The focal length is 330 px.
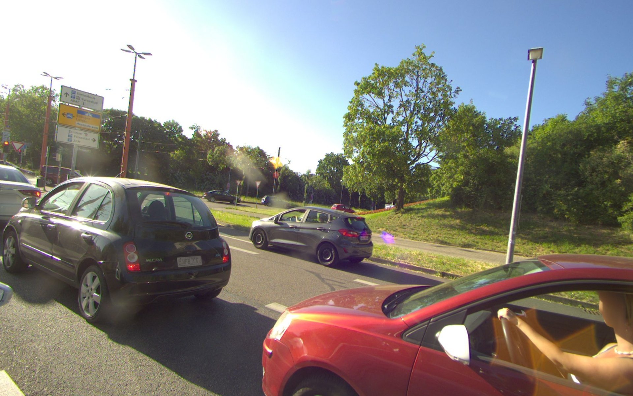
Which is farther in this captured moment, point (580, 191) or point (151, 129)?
point (151, 129)

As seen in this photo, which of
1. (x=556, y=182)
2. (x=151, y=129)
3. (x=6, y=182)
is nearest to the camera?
(x=6, y=182)

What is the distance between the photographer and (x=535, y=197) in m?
18.4

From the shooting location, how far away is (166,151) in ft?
216

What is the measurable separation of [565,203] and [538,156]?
10.6 feet

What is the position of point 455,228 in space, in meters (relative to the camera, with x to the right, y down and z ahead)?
(7.83, 1.19, 18.54)

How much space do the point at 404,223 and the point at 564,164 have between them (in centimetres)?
976

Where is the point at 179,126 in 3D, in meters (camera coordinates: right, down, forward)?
(-31.32, -17.56, 73.67)

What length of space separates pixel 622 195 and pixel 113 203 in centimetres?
2142

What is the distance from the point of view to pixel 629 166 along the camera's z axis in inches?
635

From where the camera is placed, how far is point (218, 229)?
4395 mm

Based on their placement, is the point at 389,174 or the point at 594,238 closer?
the point at 594,238

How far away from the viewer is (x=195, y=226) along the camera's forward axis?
4053 millimetres

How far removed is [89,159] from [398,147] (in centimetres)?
6703

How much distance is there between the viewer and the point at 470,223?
18937 millimetres

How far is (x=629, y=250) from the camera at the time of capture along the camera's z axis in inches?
544

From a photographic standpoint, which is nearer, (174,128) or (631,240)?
(631,240)

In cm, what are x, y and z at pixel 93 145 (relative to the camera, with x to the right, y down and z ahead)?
(-1432, -376, 2075)

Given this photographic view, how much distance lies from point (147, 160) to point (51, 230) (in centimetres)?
6901

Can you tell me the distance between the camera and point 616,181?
52.8 feet

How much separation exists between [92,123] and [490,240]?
2429 cm

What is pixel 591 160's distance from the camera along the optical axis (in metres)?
18.6

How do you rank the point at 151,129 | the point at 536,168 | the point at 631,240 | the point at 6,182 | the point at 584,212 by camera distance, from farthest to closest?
the point at 151,129 → the point at 536,168 → the point at 584,212 → the point at 631,240 → the point at 6,182
